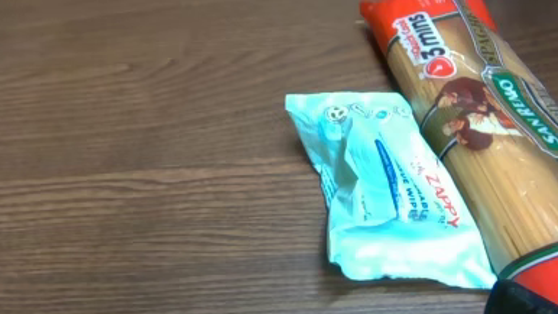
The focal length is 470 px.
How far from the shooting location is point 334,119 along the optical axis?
284mm

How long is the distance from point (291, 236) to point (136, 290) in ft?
0.29

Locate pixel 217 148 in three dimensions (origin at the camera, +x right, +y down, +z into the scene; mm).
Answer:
(-42, -6, 314)

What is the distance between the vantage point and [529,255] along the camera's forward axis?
226mm

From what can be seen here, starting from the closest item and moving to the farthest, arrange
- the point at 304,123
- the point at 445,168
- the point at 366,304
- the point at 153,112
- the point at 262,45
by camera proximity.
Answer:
the point at 366,304
the point at 445,168
the point at 304,123
the point at 153,112
the point at 262,45

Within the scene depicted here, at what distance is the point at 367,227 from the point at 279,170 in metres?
0.08

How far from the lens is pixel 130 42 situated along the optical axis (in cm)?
40.3

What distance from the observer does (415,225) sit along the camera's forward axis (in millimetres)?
243

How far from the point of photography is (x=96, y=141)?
320mm

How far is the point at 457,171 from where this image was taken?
0.864 feet

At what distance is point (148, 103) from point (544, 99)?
0.860 ft

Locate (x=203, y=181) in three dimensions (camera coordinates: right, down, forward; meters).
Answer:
(-0.048, 0.015, 0.294)

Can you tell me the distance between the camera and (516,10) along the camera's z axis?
16.47 inches

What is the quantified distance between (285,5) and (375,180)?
0.24 m

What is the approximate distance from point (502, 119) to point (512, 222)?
6.4 centimetres

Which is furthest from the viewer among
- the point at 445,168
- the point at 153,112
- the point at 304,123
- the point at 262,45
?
the point at 262,45

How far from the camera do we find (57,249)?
10.28 inches

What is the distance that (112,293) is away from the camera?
9.62 inches

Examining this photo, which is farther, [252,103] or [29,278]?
[252,103]

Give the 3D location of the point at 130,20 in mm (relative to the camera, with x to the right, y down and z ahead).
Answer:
(-140, -129, 428)

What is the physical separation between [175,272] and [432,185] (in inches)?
5.66

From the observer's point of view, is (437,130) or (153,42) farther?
(153,42)

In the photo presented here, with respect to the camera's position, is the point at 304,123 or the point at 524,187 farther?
the point at 304,123
